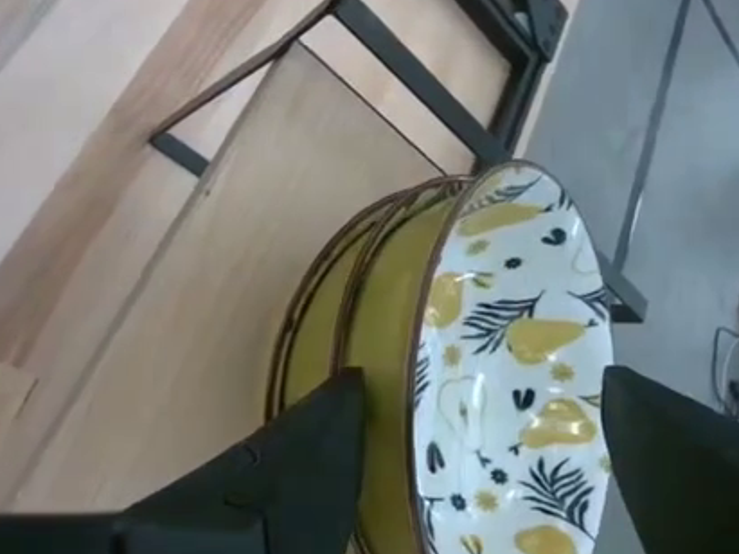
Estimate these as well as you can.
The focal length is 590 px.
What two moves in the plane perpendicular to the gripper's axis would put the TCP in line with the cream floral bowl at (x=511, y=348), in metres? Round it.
Aligning the claw with the cream floral bowl at (x=511, y=348) in the end effector's frame takes 0.02 meters right and 0.03 meters down.
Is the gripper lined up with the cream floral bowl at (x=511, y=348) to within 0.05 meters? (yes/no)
yes
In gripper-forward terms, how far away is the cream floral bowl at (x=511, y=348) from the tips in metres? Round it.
The cream floral bowl at (x=511, y=348) is 0.07 meters ahead.
